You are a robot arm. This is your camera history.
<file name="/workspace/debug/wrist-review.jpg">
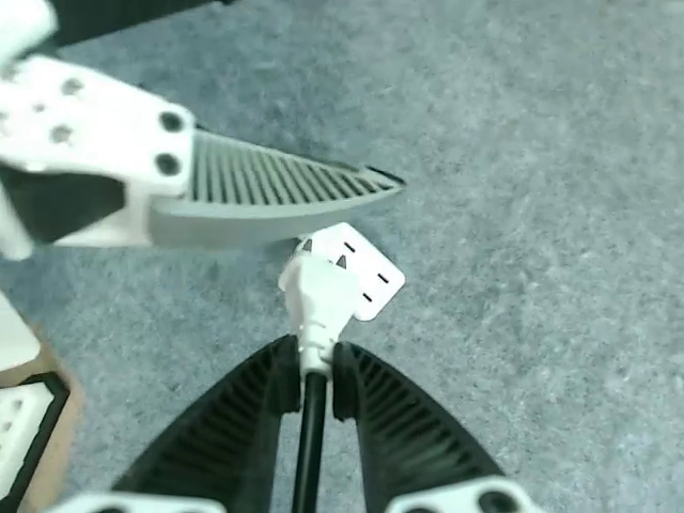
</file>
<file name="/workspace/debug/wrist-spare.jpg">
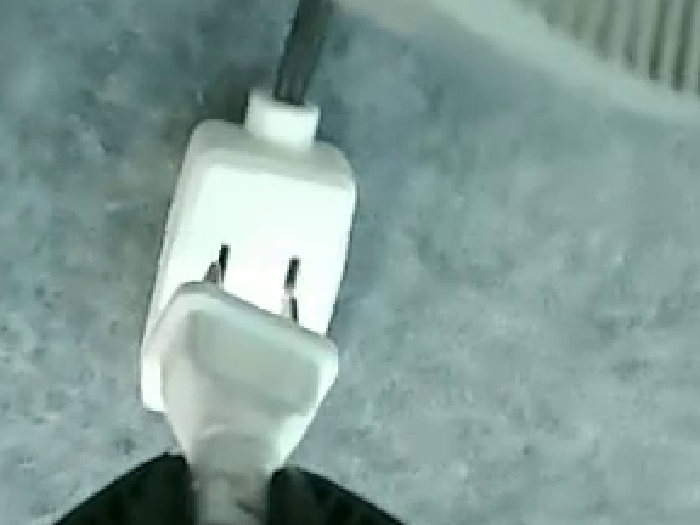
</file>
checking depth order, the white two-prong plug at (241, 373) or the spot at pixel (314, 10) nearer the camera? The white two-prong plug at (241, 373)
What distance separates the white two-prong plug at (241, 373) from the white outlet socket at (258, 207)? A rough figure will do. 0.05 metres
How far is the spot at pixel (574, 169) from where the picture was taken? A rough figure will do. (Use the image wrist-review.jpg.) 0.27 metres
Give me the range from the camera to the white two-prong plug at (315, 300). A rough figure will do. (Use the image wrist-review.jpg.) 0.13 metres
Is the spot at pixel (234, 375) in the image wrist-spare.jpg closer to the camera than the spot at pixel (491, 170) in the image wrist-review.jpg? Yes
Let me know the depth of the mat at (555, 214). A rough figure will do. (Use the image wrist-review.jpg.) 0.26 metres
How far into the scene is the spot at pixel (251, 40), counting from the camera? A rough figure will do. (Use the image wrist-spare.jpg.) 0.19 metres
